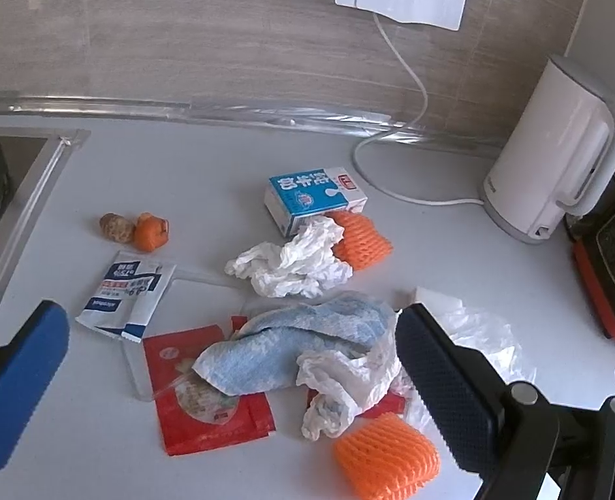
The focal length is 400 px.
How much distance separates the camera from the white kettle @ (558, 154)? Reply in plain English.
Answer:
By my estimate, the white kettle @ (558, 154) is 46.1cm from the camera.
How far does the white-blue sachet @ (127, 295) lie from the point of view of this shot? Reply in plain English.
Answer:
Seen from the camera, the white-blue sachet @ (127, 295) lies at a depth of 35.6cm.
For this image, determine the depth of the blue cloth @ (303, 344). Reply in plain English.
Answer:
The depth of the blue cloth @ (303, 344) is 34.6cm.
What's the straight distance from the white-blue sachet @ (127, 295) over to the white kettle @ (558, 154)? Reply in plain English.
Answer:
The white kettle @ (558, 154) lies at a distance from the white-blue sachet @ (127, 295) of about 55.2cm.
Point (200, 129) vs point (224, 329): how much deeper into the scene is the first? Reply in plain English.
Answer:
The additional distance from the camera to point (200, 129), beyond point (224, 329), is 19.3cm.
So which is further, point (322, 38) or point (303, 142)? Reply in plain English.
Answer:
Comparing how far point (322, 38) and point (303, 142) are from the camera, the farther is point (303, 142).
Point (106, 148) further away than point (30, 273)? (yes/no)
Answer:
Yes.
